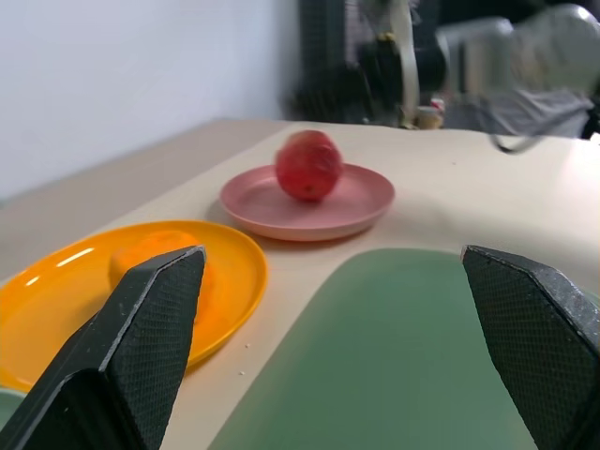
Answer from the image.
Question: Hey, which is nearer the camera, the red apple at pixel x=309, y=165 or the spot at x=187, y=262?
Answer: The spot at x=187, y=262

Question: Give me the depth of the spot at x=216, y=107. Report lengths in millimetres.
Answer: 845 mm

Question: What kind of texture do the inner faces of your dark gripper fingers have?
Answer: A fine, grid-like texture

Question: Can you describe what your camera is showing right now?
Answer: Between two dark gripper fingers, a pale table holds a red fruit on a pink plate, a round orange object on an orange plate, and a large green surface in front, with a blurry robot arm in the background.

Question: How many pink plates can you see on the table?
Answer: One

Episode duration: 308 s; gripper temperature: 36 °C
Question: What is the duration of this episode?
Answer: 308 s

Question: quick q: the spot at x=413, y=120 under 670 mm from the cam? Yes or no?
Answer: Yes

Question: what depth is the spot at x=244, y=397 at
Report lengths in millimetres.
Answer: 208 mm

